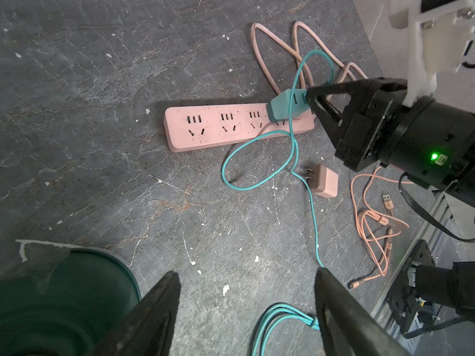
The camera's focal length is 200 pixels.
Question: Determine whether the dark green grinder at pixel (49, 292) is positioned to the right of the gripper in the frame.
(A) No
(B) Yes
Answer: A

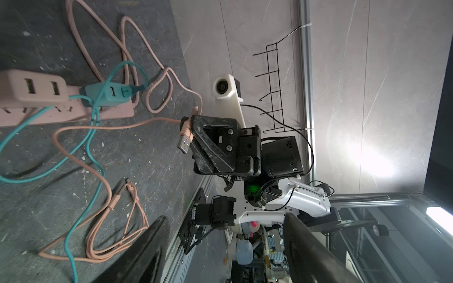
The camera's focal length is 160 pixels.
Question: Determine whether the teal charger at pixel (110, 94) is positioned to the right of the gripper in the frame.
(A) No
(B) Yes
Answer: A

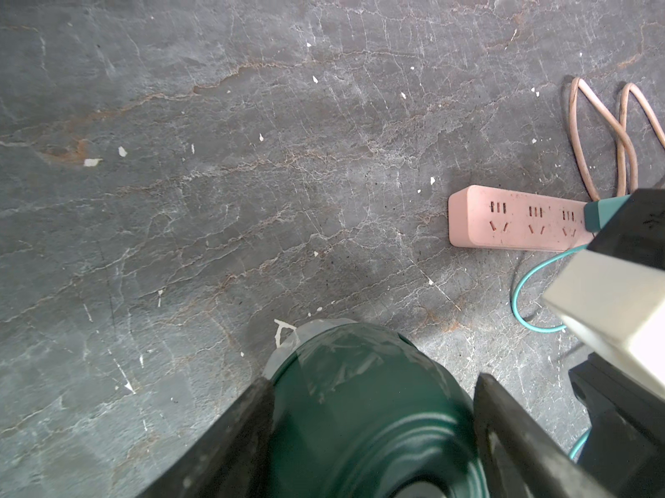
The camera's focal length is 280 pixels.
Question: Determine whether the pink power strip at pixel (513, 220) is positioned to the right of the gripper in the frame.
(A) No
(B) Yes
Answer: B

